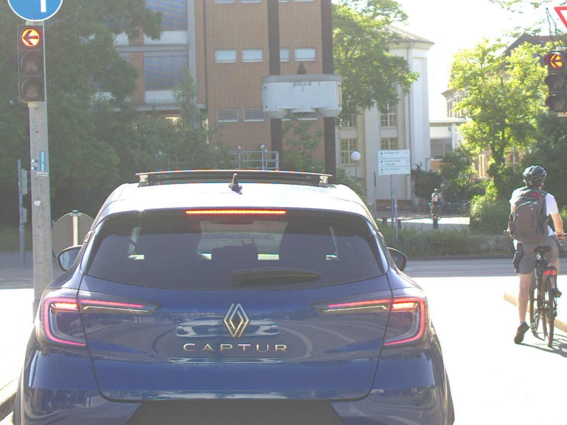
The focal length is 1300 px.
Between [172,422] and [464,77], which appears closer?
[172,422]

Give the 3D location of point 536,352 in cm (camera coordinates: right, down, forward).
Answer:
(239, 131, 1226)

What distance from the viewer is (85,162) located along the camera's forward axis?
53.4m

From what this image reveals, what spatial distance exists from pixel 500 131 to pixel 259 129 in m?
14.8

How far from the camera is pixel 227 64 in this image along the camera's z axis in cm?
7939

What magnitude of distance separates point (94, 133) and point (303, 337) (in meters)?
50.4

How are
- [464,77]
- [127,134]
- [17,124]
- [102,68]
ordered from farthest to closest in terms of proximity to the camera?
[464,77]
[127,134]
[102,68]
[17,124]

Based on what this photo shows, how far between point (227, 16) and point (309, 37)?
16.9ft

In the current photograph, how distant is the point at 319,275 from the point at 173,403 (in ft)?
2.39

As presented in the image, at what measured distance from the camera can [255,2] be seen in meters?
79.4

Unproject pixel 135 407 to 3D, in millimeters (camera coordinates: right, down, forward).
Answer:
(-552, 721, 4825)

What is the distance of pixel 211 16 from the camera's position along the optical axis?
260 ft

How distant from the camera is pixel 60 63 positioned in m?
54.3

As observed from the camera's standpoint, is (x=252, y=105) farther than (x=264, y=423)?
Yes

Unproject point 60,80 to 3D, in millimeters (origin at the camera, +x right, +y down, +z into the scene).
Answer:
(-9158, -5411, 53242)

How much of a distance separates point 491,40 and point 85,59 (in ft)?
109

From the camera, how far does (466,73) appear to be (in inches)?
3122

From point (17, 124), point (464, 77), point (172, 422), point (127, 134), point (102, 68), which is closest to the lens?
point (172, 422)

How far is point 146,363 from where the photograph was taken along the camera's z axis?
4.89 metres

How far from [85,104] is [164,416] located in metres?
48.9

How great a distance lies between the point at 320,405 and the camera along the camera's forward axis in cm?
486

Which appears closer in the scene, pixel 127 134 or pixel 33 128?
pixel 33 128

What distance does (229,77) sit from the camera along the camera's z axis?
7943 centimetres
